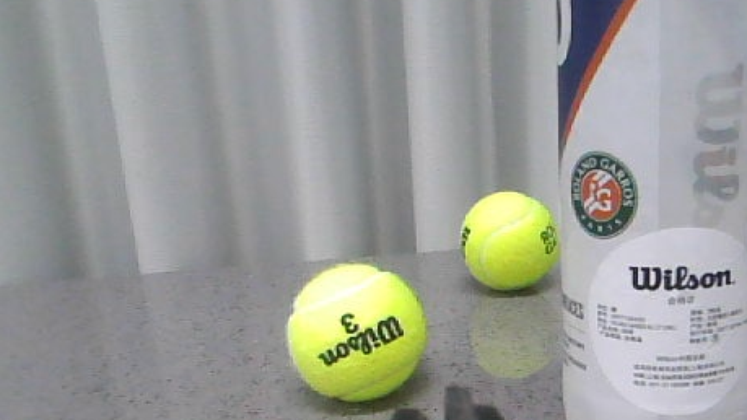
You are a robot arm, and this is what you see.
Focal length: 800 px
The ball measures 7 centimeters across.
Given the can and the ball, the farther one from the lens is the ball.
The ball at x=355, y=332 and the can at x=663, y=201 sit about 16 centimeters from each other.
